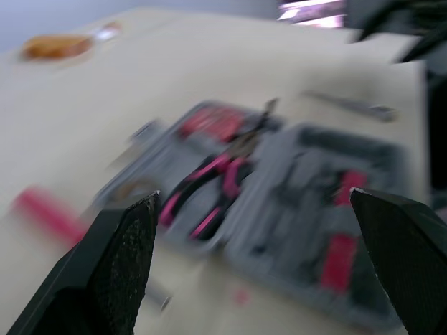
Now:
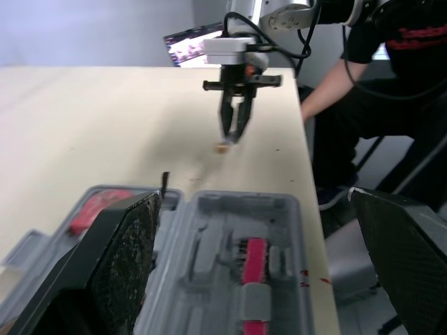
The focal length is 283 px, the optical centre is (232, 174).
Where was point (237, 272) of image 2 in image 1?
[330, 196]
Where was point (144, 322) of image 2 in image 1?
[237, 211]
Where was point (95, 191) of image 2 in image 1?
[205, 106]
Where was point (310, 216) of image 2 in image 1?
[415, 172]
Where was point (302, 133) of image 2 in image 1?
[420, 96]
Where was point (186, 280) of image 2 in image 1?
[279, 191]
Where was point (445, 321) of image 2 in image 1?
on the gripper
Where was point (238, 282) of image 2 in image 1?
[330, 205]
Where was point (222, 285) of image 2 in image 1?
[313, 203]
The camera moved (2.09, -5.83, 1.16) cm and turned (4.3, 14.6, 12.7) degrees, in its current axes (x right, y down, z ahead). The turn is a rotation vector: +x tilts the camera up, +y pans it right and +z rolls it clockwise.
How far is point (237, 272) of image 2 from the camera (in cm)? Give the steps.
Same point in image 1: (330, 196)
Lens distortion: small
Corrected for the turn = (330, 196) rotated by (-4.3, -14.6, -12.7) degrees = (260, 202)
Shift in y = 202 - 272 = -70 px
Pixels from centre = 202 - 174 = 28 px
Depth = (focal length * move down - pixels from centre * move ahead) / shift = (283 * (-5.83) - 28 * 1.16) / (-70) = (-1649.89 - 32.48) / (-70) = -1682.37 / (-70) = 24.0 cm
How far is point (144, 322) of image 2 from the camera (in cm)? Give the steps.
Same point in image 1: (237, 211)
Lens distortion: small
Corrected for the turn = (237, 211) rotated by (-4.3, -14.6, -12.7) degrees = (175, 240)
Shift in y = 240 - 322 = -82 px
Pixels from centre = 240 - 174 = 66 px
Depth = (focal length * move down - pixels from centre * move ahead) / shift = (283 * (-5.83) - 66 * 1.16) / (-82) = (-1649.89 - 76.56) / (-82) = -1726.45 / (-82) = 21.1 cm
